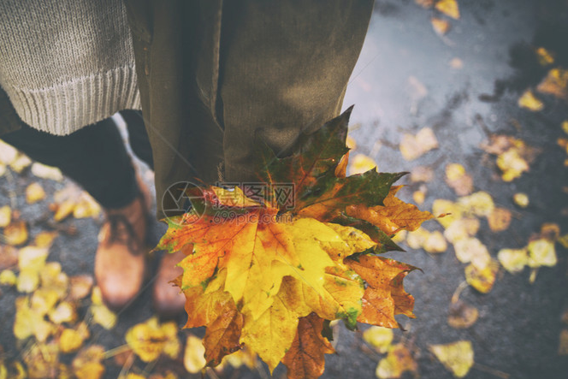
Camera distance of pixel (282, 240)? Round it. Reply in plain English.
Depth: 15 inches.
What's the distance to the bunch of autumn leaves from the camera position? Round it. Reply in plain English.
The bunch of autumn leaves sits about 15 inches away.
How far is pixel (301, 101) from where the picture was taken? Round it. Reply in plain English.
I'd estimate 15 inches.
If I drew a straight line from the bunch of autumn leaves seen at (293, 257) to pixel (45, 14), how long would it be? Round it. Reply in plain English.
Estimated: 14 inches.
